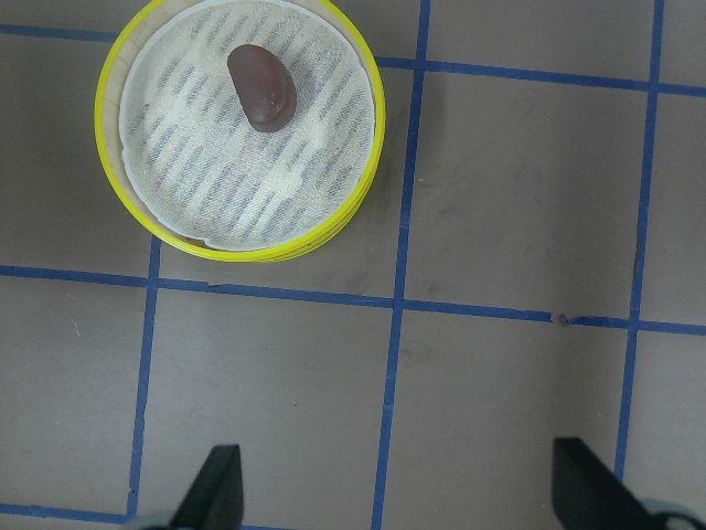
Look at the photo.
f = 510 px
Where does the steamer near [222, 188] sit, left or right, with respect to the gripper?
The side of the gripper that the steamer near [222, 188] is on is the left.
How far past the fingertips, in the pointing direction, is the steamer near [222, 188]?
The along-axis distance from the fingertips to the steamer near [222, 188] works out to 27.1 centimeters.
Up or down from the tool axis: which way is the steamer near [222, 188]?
For pointing at the steamer near [222, 188], the required vertical shift in the gripper frame is up.
